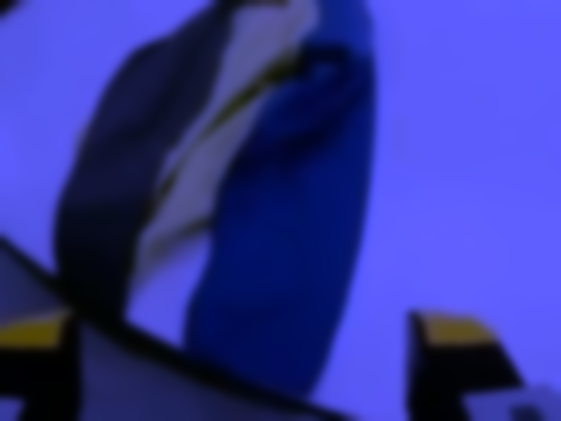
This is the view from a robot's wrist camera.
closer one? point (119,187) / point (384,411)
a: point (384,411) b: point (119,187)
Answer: a
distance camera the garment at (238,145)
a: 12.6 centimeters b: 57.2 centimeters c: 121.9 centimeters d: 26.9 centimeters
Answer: d
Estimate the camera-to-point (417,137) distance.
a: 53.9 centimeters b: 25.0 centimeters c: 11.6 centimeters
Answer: b
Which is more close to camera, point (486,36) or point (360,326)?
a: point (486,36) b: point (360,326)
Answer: b
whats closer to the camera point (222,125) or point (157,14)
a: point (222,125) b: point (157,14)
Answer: a
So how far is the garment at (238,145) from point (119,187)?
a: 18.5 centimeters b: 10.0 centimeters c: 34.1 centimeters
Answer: b
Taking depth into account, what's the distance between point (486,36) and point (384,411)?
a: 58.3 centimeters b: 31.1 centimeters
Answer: b
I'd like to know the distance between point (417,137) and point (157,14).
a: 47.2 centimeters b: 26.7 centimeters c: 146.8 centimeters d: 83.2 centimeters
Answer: a
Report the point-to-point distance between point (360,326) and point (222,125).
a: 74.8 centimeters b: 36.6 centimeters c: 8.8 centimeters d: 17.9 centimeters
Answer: d
